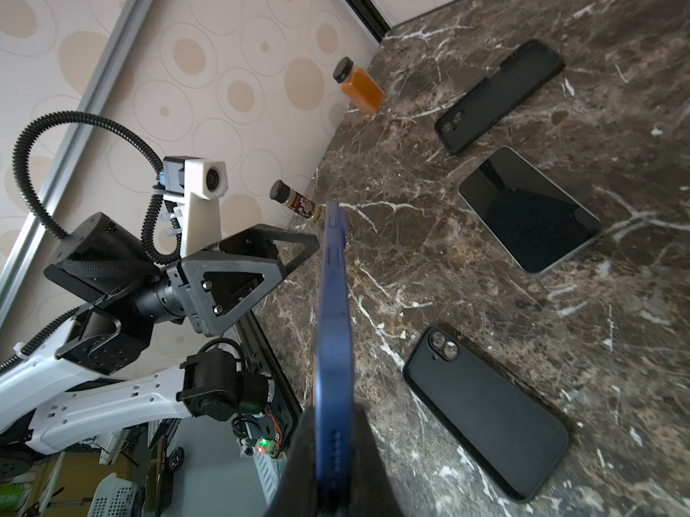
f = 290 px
the spot at pixel column 157, row 394 z distance from camera (centimetres):
40
the spot at pixel column 163, row 413 z distance from camera (centimetres):
40
the spot at pixel column 570, row 353 z distance from camera (centimetres):
25
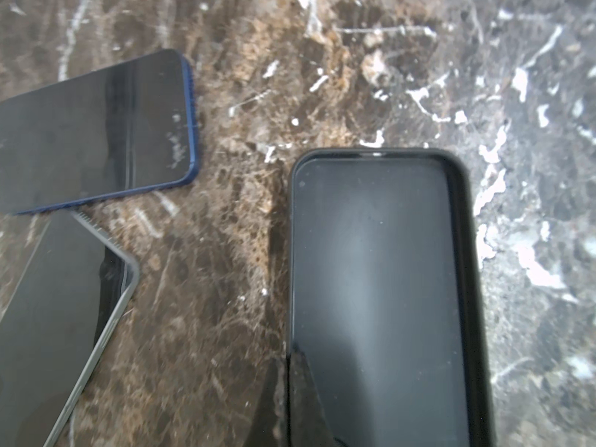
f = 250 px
the spot at pixel column 165, row 272 z distance from camera (centimetres):
14
the spot at pixel column 258, row 63 z distance from camera (centimetres):
13
the spot at pixel column 475, row 392 z distance from camera (centimetres):
11
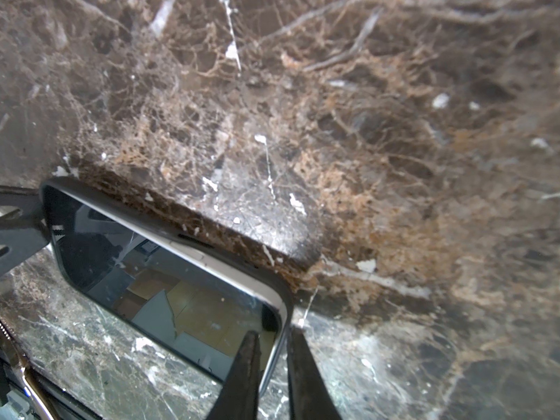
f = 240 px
the spot at pixel column 327, row 297 z distance from camera (centimetres):
10
the spot at pixel column 76, row 266 z distance from camera (centimetres):
14
the spot at pixel column 178, row 188 z distance from camera (centimetres):
11
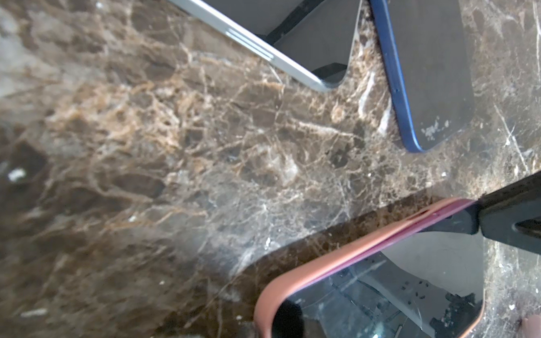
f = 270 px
the spot at pixel column 473, row 80 z distance from camera (centimetres):
19
the spot at pixel column 417, row 245 z distance from camera (centimetres):
12
the spot at pixel column 529, row 287 z distance from camera (centimetres):
23
